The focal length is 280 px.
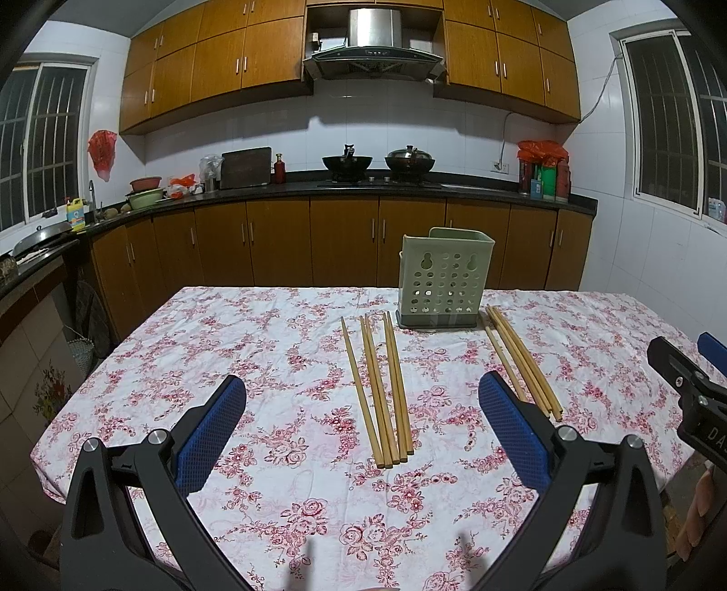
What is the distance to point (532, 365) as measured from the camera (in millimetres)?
324

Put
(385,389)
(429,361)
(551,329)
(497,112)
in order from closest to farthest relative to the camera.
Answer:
(385,389), (429,361), (551,329), (497,112)

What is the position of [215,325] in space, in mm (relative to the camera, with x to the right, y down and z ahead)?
(-243, 50, 417)

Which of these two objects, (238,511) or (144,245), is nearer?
(238,511)

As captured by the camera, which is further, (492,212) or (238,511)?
(492,212)

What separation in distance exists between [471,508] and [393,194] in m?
1.48

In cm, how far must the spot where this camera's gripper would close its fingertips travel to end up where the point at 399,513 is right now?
14.5

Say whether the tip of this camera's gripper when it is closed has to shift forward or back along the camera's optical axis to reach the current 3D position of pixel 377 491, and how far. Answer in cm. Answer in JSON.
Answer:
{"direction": "forward", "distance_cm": 5.9}

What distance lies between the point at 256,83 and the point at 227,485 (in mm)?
1966

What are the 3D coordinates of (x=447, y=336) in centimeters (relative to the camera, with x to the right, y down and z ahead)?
(12.9, 6.2, 40.8)

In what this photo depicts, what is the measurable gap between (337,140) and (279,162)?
1.488 ft

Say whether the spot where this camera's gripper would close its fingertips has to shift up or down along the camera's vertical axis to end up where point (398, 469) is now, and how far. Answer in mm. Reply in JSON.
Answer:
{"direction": "down", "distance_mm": 118}

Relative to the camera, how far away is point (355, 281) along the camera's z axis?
5.467ft

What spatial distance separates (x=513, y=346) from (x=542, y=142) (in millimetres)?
2210

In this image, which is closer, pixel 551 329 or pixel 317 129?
pixel 551 329

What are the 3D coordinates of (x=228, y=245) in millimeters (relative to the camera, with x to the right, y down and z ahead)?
(-823, -303, 1561)

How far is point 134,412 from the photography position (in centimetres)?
22.7

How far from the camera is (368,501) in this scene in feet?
0.59

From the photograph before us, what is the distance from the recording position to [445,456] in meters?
0.22

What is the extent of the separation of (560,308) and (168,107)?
2441mm

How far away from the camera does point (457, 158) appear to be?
1.86m

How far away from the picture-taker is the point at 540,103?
1.31 meters

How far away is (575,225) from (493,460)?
1.95 metres

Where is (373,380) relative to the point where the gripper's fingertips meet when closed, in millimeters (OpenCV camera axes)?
(12, 64, 185)

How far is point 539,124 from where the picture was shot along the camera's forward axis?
1.68 m

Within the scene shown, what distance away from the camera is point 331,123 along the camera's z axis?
5.790 ft

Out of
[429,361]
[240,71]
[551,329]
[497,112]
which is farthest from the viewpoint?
[497,112]
